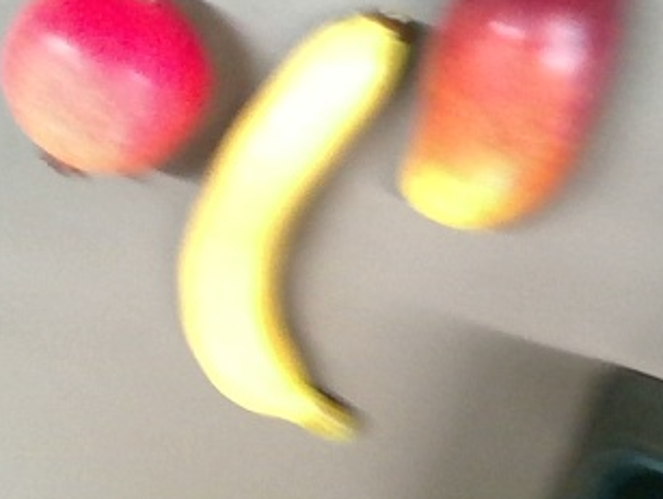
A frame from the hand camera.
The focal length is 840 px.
1. From the viewpoint of this shot, is point 134,357 under 29 inches away?
yes
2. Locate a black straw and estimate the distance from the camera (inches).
I can't find the black straw in this picture.
